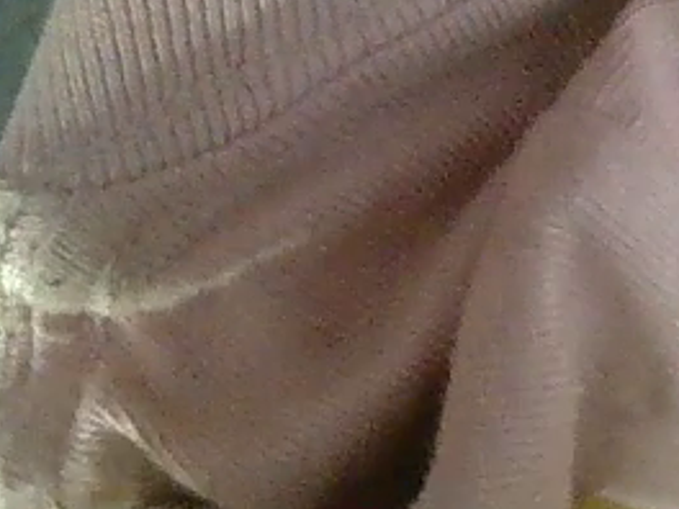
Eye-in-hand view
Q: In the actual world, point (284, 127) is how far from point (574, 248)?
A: 2.9 centimeters.
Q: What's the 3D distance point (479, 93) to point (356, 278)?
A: 2.1 centimeters.
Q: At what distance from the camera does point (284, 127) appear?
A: 9.1 centimeters.
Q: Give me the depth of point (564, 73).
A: 9.7 centimeters.
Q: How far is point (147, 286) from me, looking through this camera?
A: 9.0 centimeters.
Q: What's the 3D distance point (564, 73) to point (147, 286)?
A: 4.4 centimeters.
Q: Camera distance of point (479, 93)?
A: 9.5 centimeters.
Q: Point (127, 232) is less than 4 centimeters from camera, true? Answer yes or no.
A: No.
